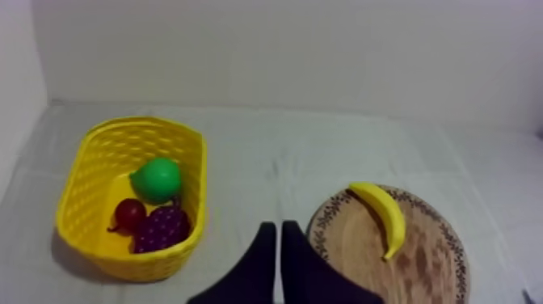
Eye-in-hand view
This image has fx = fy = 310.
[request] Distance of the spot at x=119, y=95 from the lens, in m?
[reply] 0.626 m.
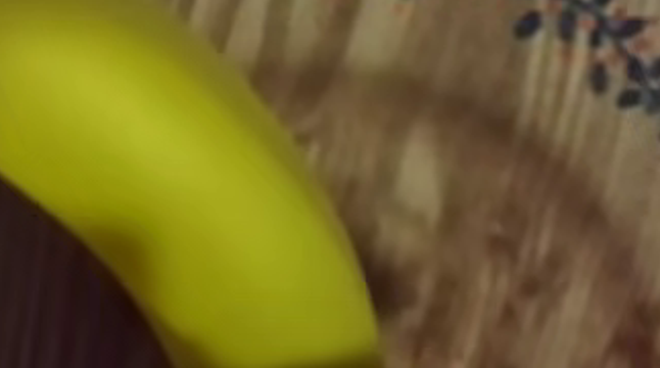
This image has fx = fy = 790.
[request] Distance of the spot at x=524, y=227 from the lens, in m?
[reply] 0.200 m.
